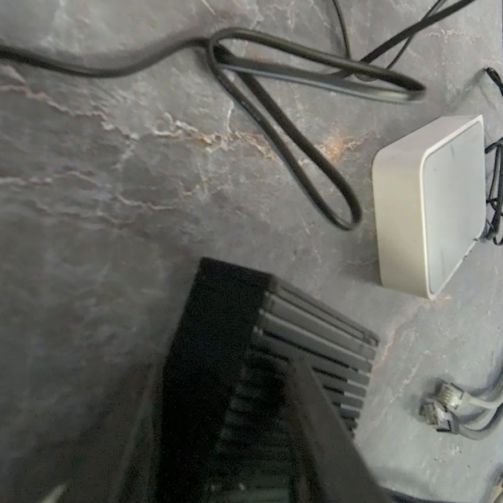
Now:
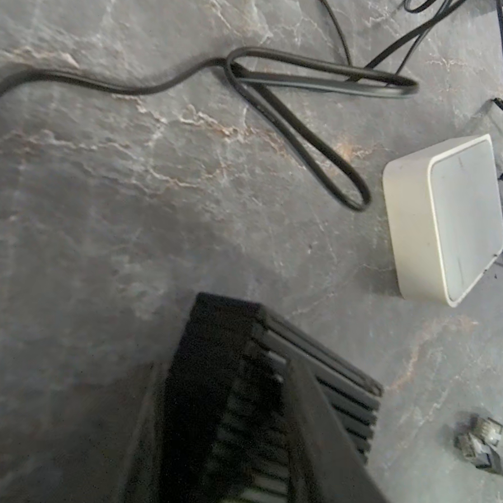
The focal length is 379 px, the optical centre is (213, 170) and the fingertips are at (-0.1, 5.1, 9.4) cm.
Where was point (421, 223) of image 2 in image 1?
[409, 219]
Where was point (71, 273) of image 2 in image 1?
[26, 329]
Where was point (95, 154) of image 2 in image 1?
[51, 188]
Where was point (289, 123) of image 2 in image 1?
[278, 125]
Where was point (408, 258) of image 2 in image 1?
[392, 251]
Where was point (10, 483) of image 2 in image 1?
out of view
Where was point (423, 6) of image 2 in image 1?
out of view
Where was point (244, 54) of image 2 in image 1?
[230, 36]
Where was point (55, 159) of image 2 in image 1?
[0, 201]
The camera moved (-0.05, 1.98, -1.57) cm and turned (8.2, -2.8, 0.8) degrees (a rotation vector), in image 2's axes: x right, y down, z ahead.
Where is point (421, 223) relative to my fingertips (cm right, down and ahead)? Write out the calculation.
Same point in image 1: (409, 219)
Lens distortion: small
Without the rotation = (409, 219) rotated by (-8.2, 2.8, -0.8) degrees = (440, 275)
Parallax in y = 275 - 223 = 52 px
Pixels from centre = 275 - 170 = 105 px
Depth = (focal length × move down - pixels from centre × move ahead) / parallax = (379 × 1.98 - 105 × (-1.57)) / 52 = (750.42 - (-164.85)) / 52 = 915.27 / 52 = 17.6 cm
Right of the camera ≈ 9.7 cm
Down from the camera ≈ 2.3 cm
Offset = (right, down, depth) - fingertips = (9.7, 2.3, 17.6) - (-0.1, 5.1, 9.4) = (9.8, -2.8, 8.2) cm
Would closing now pinch that exact spot? no
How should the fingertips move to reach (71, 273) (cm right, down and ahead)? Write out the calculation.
Same point in image 1: (26, 329)
Lens distortion: small
Without the rotation = (26, 329) rotated by (-8.2, 2.8, -0.8) degrees = (38, 395)
Parallax in y = 395 - 273 = 122 px
Pixels from centre = 395 - 170 = 225 px
Depth = (focal length × move down - pixels from centre × move ahead) / parallax = (379 × 1.98 - 225 × (-1.57)) / 122 = (750.42 - (-353.25)) / 122 = 1103.67 / 122 = 9.0 cm
Right of the camera ≈ -3.4 cm
Down from the camera ≈ 2.3 cm
Offset = (right, down, depth) - fingertips = (-3.4, 2.3, 9.0) - (-0.1, 5.1, 9.4) = (-3.3, -2.8, -0.4) cm
Would closing now pinch that exact spot? no
